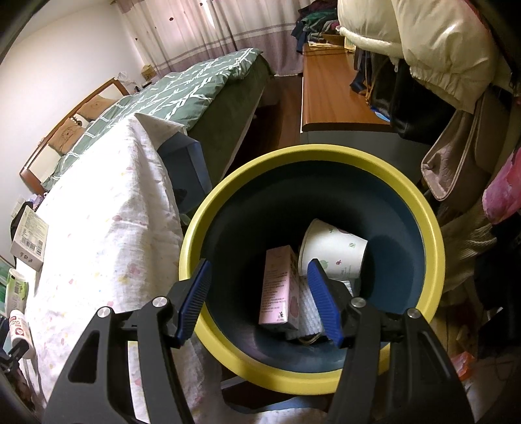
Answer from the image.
Let me know whether the box near 279,301 exceeds 7 cm in width.
Answer: no
need distance the yellow-rimmed blue bin near 264,205 to the box near 279,301
In centimetres, please. Use a full sentence.
Answer: The vector from the yellow-rimmed blue bin near 264,205 to the box near 279,301 has a length of 12 cm.
